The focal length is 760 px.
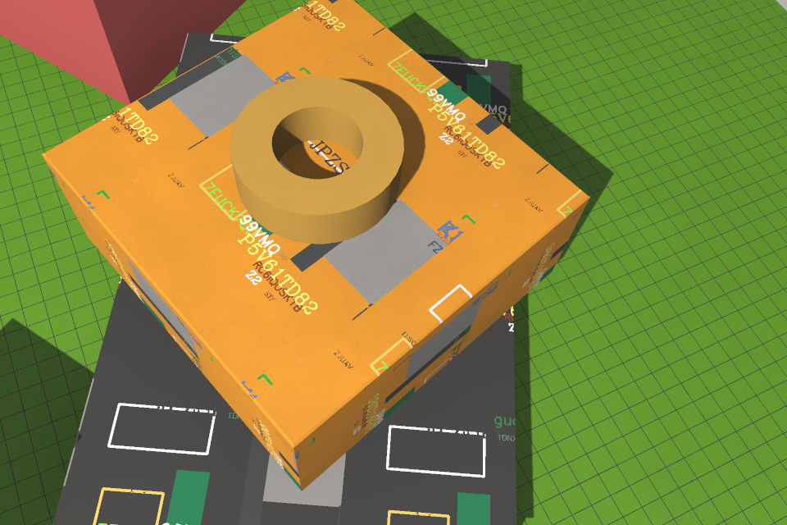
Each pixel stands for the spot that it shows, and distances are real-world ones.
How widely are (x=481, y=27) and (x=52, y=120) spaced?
0.807 feet

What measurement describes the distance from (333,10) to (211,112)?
0.244ft

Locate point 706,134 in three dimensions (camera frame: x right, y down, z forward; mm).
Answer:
(174, -71, 420)

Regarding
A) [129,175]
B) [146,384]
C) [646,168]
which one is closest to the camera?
[129,175]

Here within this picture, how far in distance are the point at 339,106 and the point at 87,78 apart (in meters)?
0.200

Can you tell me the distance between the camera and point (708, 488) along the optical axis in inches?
12.74

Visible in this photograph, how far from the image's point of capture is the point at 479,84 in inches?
15.37

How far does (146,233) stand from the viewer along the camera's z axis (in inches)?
10.45

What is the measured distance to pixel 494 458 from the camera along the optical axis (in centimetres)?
29.6

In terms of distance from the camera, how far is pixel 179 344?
0.306m

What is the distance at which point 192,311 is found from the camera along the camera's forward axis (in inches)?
9.92

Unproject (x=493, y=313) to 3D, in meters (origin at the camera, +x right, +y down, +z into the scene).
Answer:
(0.041, 0.021, 0.310)

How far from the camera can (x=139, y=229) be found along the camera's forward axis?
0.873 feet

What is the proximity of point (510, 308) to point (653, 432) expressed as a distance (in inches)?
3.34

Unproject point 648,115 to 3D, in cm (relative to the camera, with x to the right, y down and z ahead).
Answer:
(14.3, -8.3, 42.5)

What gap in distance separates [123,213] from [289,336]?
77 millimetres

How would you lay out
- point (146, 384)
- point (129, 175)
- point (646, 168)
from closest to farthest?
point (129, 175)
point (146, 384)
point (646, 168)

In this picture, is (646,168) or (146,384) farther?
(646,168)

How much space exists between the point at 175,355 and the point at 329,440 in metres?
0.086

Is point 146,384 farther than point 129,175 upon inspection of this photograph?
Yes

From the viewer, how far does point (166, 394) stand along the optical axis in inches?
11.82

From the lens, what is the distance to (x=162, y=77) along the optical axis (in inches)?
16.30

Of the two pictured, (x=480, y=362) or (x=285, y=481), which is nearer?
(x=285, y=481)
